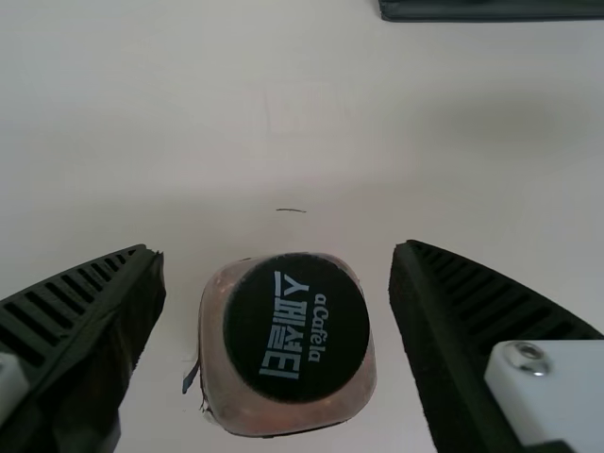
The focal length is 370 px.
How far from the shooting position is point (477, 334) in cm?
7.8

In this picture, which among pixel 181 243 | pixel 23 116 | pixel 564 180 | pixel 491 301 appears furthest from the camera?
pixel 564 180

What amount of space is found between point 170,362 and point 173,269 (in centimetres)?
6.2

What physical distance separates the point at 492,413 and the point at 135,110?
0.319 meters

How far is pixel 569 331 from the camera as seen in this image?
0.242ft

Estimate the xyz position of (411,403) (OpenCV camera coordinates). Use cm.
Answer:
(7.3, 12.2, 24.4)

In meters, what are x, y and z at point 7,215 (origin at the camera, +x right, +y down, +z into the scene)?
(-0.212, -0.004, 0.262)

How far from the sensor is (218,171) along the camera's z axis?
291 mm

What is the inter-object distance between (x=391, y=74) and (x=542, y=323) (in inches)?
12.28

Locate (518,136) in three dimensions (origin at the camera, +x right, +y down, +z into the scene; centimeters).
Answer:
(19.7, -7.7, 33.3)

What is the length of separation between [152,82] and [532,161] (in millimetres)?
340

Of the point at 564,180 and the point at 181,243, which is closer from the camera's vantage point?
the point at 181,243

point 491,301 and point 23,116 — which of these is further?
point 23,116

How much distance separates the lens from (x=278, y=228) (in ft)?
0.914

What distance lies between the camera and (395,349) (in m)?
0.255

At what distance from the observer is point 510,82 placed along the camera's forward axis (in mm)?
355

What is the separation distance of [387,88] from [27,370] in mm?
334

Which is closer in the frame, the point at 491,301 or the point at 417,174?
the point at 491,301

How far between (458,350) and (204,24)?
36.2 centimetres

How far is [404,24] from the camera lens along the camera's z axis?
0.368 metres

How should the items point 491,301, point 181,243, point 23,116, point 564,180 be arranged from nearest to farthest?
point 491,301 → point 181,243 → point 23,116 → point 564,180

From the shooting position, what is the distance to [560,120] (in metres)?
0.345

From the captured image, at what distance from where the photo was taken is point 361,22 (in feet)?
1.190
